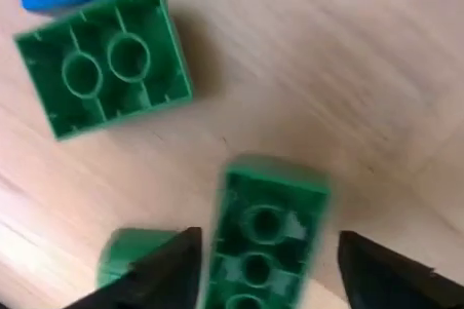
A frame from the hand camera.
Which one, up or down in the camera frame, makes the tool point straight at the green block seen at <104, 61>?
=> up
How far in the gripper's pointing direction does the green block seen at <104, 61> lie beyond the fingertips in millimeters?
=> 5 millimeters
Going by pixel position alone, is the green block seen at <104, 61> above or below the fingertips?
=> above
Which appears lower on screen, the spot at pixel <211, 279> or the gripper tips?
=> the spot at pixel <211, 279>
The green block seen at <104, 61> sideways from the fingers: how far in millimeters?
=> 51 millimeters to the left
